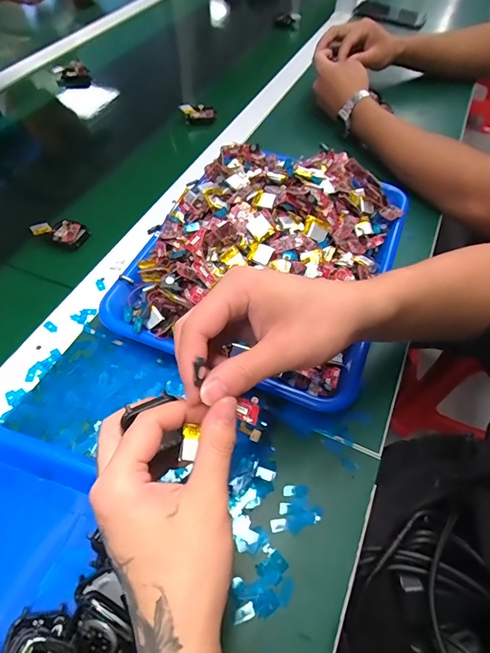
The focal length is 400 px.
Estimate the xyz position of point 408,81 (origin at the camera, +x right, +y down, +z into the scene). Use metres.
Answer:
(0.308, -0.462, 0.760)

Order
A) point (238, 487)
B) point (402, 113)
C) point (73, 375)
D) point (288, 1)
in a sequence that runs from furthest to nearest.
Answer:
point (288, 1) → point (402, 113) → point (73, 375) → point (238, 487)

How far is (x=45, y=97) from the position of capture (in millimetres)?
1149

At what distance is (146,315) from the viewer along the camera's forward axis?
1.191 ft

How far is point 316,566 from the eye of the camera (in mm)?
291

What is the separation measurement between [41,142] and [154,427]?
1.282 meters

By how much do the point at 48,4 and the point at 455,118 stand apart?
3.764ft

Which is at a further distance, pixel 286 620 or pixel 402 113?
pixel 402 113

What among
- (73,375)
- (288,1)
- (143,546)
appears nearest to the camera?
(143,546)

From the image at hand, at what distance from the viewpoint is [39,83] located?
1128 mm

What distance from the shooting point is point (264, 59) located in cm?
106.2

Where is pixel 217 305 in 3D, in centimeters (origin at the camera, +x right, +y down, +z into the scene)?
(-1.7, -1.2, 23.9)

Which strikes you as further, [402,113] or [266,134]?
[402,113]

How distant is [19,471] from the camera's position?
0.313 meters

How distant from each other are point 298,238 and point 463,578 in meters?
0.314

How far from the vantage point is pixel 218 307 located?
0.783 ft

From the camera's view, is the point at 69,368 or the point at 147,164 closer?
the point at 69,368

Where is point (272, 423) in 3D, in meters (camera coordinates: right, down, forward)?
(0.024, 0.085, 0.354)

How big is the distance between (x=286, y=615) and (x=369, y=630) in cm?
12.3

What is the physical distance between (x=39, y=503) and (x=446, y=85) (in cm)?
92.2

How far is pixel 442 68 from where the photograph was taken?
0.710 metres

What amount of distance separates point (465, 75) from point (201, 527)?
886 millimetres

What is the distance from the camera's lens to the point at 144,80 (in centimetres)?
125.3
